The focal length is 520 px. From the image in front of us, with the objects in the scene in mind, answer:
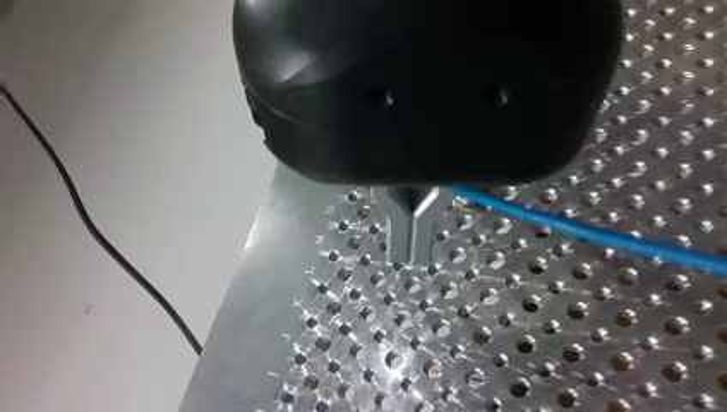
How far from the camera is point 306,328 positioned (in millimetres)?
283

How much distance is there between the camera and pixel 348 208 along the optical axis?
0.312 m

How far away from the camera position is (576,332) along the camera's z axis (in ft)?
0.779

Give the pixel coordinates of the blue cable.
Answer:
(600, 236)

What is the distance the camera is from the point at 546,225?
0.876ft

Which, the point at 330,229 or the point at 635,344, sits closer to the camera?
the point at 635,344

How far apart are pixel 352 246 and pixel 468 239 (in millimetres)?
67

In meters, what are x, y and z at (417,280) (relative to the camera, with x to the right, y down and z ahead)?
(0.026, 0.034, 0.277)

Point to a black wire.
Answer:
(108,248)

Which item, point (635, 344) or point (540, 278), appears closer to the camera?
point (635, 344)

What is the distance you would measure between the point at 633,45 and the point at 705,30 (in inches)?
1.48

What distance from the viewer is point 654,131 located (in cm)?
27.3

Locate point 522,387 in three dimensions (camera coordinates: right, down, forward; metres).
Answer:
(0.069, 0.076, 0.235)

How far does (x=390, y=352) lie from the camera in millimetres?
262

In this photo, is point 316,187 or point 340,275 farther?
point 316,187

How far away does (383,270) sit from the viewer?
28.5 cm

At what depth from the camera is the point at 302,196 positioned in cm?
32.8

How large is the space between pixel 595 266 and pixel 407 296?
93 millimetres

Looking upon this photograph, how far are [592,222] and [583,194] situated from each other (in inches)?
0.64
